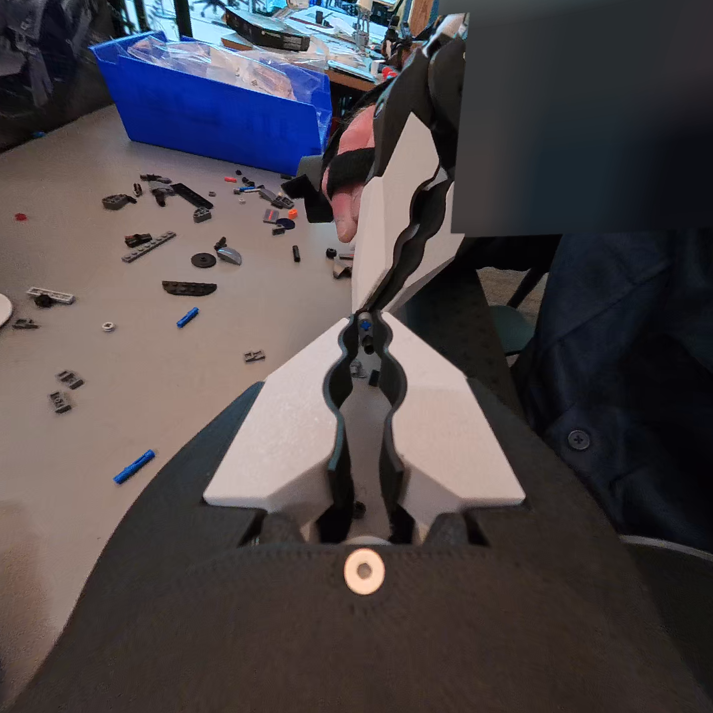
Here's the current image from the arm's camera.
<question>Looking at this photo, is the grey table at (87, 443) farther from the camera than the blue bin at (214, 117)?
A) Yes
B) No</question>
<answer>B</answer>
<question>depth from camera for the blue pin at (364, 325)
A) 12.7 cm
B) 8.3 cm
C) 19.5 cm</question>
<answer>A</answer>
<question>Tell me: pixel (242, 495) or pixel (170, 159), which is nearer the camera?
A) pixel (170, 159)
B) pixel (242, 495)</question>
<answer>B</answer>
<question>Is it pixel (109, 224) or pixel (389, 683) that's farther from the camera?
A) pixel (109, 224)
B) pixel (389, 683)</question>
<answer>A</answer>
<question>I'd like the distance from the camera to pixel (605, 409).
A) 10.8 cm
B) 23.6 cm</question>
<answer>B</answer>
